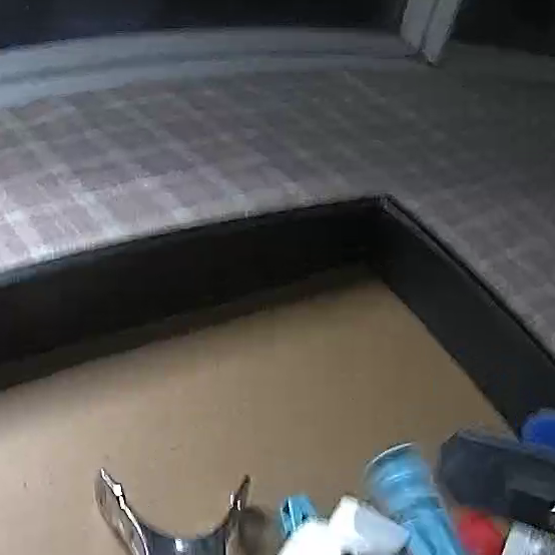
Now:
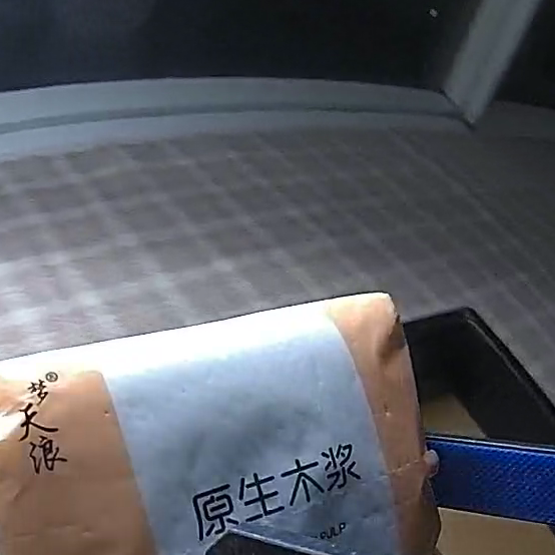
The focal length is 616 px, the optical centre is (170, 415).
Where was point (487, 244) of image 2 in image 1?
[435, 160]
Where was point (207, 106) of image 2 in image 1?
[149, 58]
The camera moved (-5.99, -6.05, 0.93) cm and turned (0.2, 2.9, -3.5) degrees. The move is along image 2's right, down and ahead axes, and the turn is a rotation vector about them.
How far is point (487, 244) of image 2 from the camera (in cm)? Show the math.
Match in image 1: (435, 160)
Lens distortion: too large to triangulate
Depth by eye ≈ 49.5 cm
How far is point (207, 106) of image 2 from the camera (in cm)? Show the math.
Match in image 1: (149, 58)
Lens distortion: too large to triangulate
Depth by eye ≈ 51.1 cm
